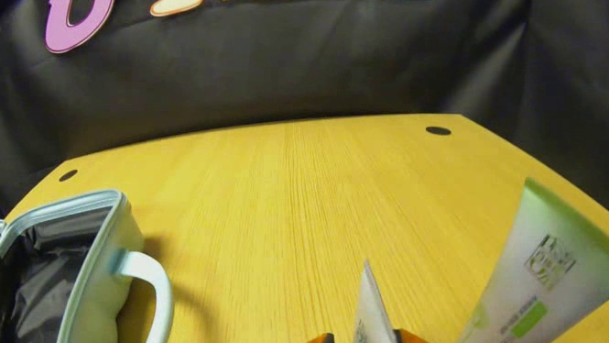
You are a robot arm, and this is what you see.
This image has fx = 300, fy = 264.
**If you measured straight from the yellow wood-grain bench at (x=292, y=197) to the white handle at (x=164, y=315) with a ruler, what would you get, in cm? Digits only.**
22.8

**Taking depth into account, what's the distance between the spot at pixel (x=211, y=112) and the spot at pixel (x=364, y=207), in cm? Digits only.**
46.3

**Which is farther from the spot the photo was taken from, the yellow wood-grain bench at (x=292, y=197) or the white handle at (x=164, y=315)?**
yellow wood-grain bench

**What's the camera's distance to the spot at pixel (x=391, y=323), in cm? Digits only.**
17.5

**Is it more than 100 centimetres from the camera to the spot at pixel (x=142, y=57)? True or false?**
False.

